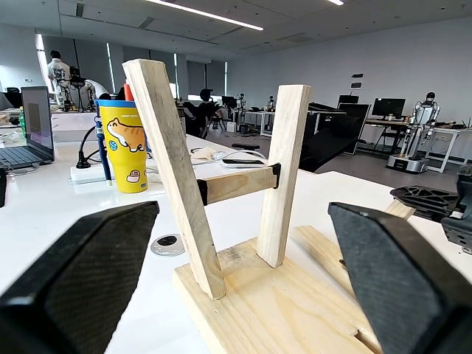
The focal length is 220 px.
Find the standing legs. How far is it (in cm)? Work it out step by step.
Position in the image: (283, 178)
Edges: (269, 264), (295, 84)
Span in the image = √((295 - 269)² + (264 - 84)²) = 182 px
True span ≈ 21.3 cm
Depth = focal length · true span / span in the image = 220 · 21.3 / 182 = 25.7 cm
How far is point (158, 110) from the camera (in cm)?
15.9
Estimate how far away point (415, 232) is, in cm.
6.2
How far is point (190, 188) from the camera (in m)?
0.18
